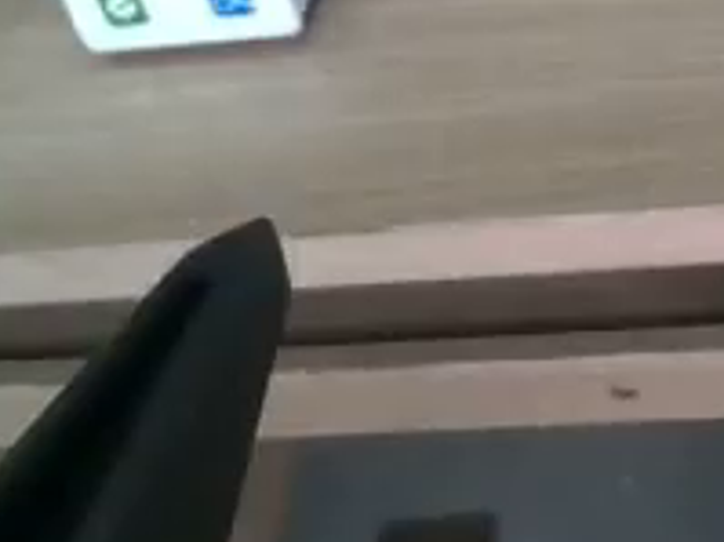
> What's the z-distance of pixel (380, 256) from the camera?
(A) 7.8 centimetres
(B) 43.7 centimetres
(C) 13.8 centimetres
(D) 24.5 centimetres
B
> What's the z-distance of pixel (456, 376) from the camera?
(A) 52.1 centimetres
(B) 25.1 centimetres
A
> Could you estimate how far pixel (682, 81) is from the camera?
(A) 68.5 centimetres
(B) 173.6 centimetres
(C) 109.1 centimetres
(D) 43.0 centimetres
D
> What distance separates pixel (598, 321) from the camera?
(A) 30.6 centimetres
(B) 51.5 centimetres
B
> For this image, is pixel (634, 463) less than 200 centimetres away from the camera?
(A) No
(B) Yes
B
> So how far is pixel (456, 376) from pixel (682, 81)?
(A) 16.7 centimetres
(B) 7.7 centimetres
A
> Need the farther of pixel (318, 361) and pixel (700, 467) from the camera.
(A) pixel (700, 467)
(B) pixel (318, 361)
A
